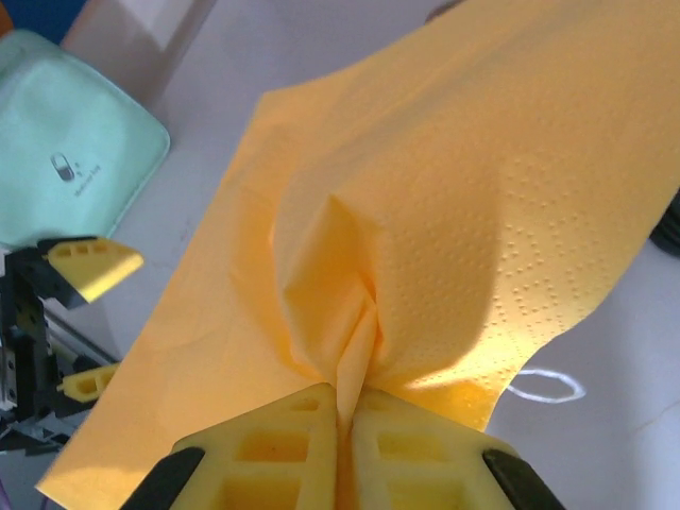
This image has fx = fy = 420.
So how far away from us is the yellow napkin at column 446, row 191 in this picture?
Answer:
8.8 centimetres, roughly.
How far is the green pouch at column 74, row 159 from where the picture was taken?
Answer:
It's about 55.0 centimetres away.
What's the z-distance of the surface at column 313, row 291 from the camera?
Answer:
Maybe 9.8 centimetres.
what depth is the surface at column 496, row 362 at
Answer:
9.6 centimetres or so.
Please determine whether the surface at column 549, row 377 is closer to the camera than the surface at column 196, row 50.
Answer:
Yes
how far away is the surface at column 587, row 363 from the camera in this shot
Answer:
41.0 centimetres or so.
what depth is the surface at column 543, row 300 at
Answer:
The surface at column 543, row 300 sits about 9.1 centimetres away.
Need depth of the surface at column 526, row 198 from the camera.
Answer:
Its depth is about 8.7 centimetres.
